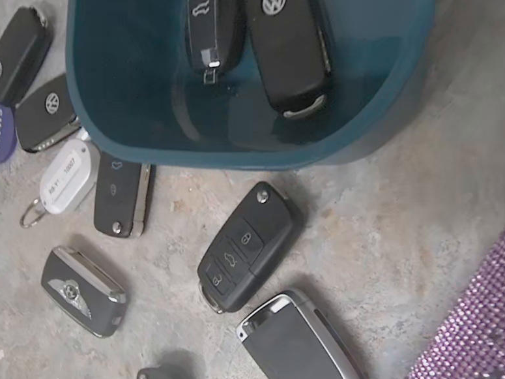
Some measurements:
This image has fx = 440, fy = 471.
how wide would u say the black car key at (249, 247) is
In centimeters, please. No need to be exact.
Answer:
about 3 cm
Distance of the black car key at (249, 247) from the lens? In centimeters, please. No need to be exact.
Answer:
about 22 cm
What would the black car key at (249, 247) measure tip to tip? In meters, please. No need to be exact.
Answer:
about 0.07 m
